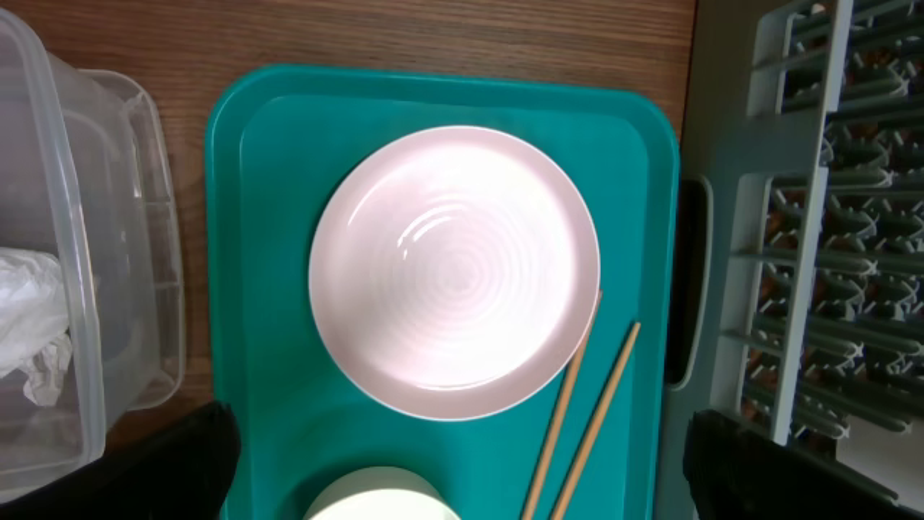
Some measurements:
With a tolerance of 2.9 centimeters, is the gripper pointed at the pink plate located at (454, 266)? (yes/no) No
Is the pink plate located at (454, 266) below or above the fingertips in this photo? Above
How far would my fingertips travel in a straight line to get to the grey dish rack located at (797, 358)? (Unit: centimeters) 25.2
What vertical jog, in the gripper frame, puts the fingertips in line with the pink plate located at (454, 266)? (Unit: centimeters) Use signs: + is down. 6.7
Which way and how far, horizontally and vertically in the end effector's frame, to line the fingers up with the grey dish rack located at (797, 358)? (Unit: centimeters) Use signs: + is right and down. [18.8, 9.2]
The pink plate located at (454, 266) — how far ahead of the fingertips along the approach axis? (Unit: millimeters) 205
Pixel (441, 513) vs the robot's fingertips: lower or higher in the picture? Lower
